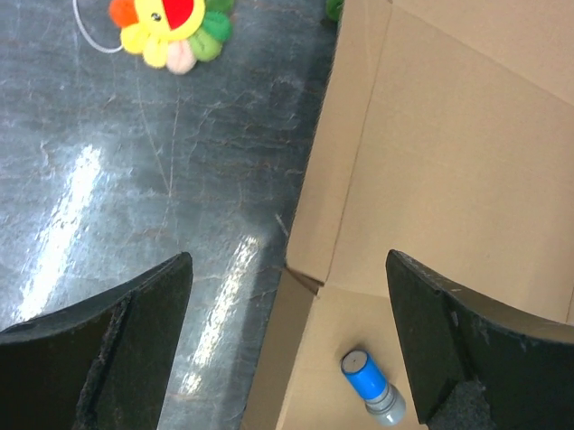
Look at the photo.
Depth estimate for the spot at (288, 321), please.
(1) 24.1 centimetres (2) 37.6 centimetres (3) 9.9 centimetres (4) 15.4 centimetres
(1)
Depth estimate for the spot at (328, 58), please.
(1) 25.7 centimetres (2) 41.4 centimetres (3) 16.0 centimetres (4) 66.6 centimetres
(1)
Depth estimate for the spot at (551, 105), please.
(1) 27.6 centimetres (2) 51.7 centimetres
(1)
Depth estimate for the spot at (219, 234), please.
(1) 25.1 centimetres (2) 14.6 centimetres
(1)
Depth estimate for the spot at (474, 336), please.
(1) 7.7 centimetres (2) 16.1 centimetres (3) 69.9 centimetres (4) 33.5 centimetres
(1)
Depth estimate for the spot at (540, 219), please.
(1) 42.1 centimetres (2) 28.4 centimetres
(2)
